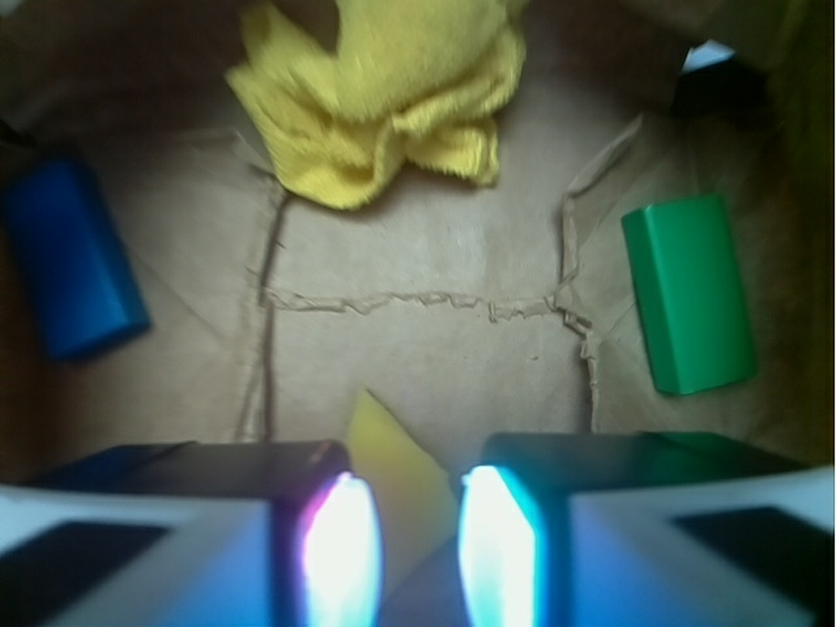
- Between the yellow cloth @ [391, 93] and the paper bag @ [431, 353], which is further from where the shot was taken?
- the paper bag
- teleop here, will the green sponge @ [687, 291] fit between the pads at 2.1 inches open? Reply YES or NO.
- YES
